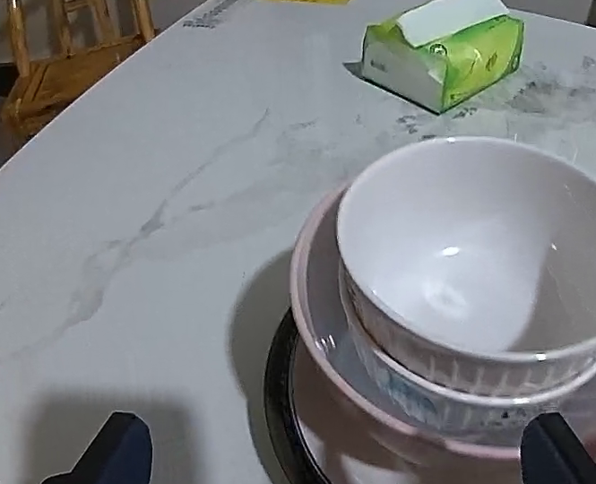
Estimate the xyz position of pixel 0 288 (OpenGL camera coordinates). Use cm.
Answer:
(-21.6, -3.1, -35.8)

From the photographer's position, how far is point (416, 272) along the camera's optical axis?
0.231 m

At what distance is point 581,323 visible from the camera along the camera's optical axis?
7.60 inches

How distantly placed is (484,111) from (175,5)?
1.196 metres

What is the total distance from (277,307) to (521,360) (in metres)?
0.192

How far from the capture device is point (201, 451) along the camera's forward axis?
0.261m

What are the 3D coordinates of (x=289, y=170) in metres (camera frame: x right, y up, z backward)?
(-0.006, 0.054, -0.416)

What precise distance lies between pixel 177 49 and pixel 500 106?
362 millimetres

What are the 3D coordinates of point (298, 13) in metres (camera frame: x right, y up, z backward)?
(-0.003, 0.282, -0.642)

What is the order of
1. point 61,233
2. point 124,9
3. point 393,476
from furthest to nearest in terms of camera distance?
1. point 124,9
2. point 61,233
3. point 393,476

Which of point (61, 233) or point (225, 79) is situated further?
point (225, 79)

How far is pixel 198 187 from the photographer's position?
411 mm

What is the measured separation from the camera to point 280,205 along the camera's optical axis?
38.7 cm

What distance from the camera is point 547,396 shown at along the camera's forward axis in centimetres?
16.3

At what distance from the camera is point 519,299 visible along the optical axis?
22.5 cm

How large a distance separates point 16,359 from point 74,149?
22.9 centimetres

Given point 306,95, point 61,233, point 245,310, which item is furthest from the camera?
point 306,95

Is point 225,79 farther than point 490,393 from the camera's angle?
Yes

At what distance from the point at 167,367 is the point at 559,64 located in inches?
19.33

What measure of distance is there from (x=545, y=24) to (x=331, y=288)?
570 mm

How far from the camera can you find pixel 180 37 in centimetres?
62.6

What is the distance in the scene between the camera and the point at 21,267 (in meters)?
0.370
